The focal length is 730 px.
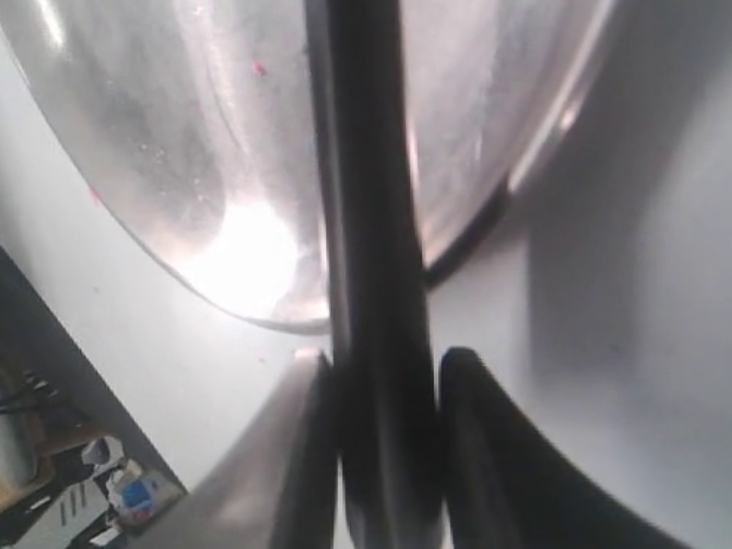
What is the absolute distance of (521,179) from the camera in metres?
0.114

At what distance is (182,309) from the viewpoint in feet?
0.830

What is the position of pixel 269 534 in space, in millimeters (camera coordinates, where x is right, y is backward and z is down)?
(-9, -71, 25)

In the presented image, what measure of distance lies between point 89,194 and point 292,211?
0.149 meters

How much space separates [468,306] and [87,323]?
26.0 cm

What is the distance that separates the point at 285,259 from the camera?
17.6 cm

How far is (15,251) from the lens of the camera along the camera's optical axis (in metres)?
0.417

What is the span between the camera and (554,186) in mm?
115

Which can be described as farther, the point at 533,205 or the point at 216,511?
the point at 533,205

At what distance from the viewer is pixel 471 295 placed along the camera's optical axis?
0.138 meters

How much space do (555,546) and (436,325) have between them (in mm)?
83

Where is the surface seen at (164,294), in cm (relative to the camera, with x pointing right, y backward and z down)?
(-7.2, -26.1, 0.7)

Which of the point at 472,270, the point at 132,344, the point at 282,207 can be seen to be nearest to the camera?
the point at 472,270

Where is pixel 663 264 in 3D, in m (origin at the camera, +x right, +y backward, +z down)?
(0.043, -0.105, -0.001)

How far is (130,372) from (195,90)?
0.173 meters

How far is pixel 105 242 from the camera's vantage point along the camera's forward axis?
29.2 centimetres

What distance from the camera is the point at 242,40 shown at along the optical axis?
0.547 feet

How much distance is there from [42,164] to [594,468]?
0.280 m

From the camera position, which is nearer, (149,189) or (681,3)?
(681,3)

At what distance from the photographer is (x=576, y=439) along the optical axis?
0.424 ft

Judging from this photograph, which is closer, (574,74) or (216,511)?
(216,511)

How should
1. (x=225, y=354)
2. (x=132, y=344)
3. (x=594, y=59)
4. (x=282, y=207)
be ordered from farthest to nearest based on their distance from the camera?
(x=132, y=344) → (x=225, y=354) → (x=282, y=207) → (x=594, y=59)
